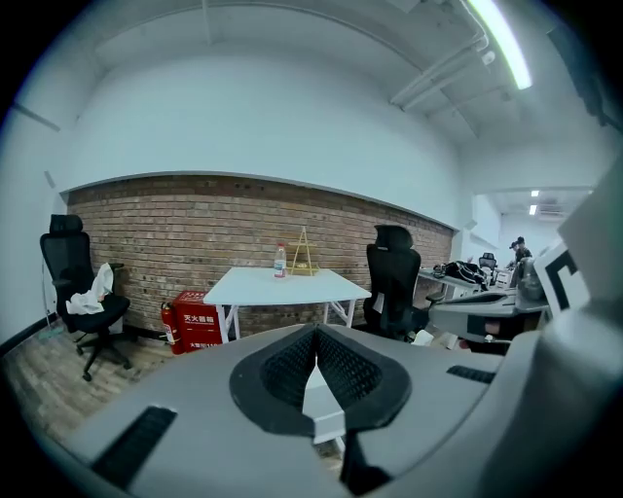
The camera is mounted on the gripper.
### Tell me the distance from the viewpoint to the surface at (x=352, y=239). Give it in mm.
1352

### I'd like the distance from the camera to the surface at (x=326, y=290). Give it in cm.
75.9

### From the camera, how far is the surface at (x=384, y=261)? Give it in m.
1.018

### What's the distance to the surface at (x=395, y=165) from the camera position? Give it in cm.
127.3

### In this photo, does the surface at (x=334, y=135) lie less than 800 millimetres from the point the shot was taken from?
no

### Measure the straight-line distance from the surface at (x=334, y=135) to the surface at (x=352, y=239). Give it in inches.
36.7

